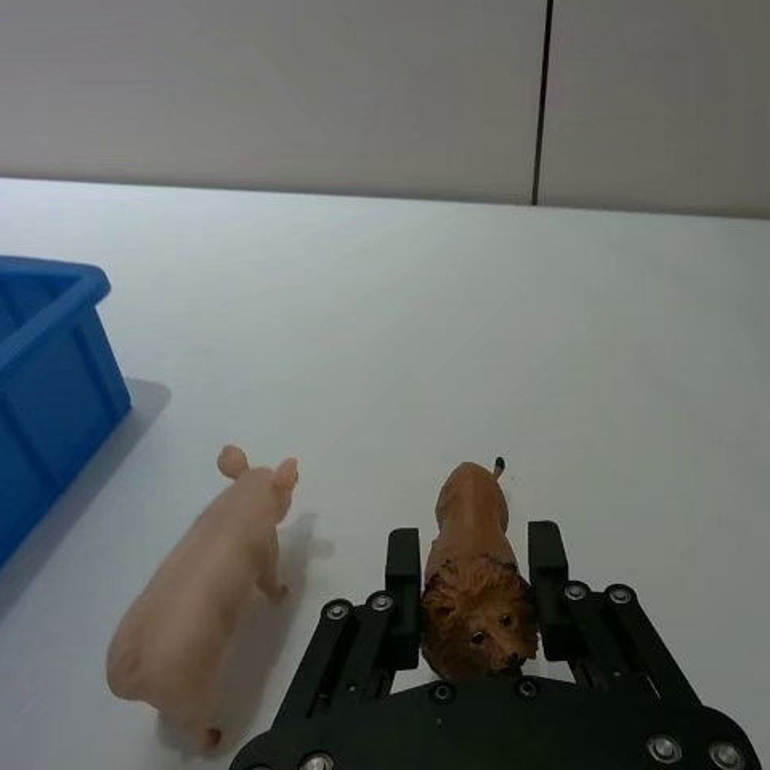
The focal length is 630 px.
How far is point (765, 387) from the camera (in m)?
0.325
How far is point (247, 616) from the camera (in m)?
0.223
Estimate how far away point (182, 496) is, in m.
0.266
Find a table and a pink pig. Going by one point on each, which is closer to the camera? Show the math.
Table: pixel (717, 353), depth ≈ 34.8 cm
Pink pig: pixel (204, 603), depth ≈ 17.5 cm
Depths: 17.5 < 34.8
Closer: pink pig
